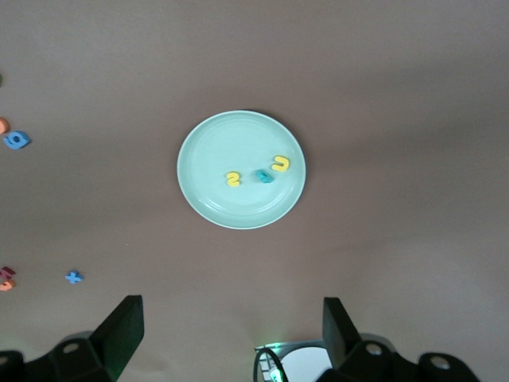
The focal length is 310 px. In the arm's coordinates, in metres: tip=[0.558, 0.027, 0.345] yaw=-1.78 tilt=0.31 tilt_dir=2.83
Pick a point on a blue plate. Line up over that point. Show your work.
Blue plate: at (239, 141)
Where the gripper would land: (253, 140)
Error right in the picture: about -0.021 m
Error up in the picture: about 0.000 m
Picture right, in the arm's axes = (cos(yaw), sin(yaw)) = (cos(-1.78), sin(-1.78)) = (-0.208, -0.978)
Picture up, in the arm's axes = (-sin(yaw), cos(yaw)) = (0.978, -0.208)
Move = error right * picture right + error up * picture up = -0.021 * (-0.208, -0.978) + 0.000 * (0.978, -0.208) = (0.004, 0.021) m
Target = tip + move = (0.558, 0.027) + (0.004, 0.021) = (0.562, 0.048) m
Length of the move = sqrt(0.004^2 + 0.021^2) = 0.021 m
Lined up before the move (within 0.02 m)? 0.021 >= 0.02, so no
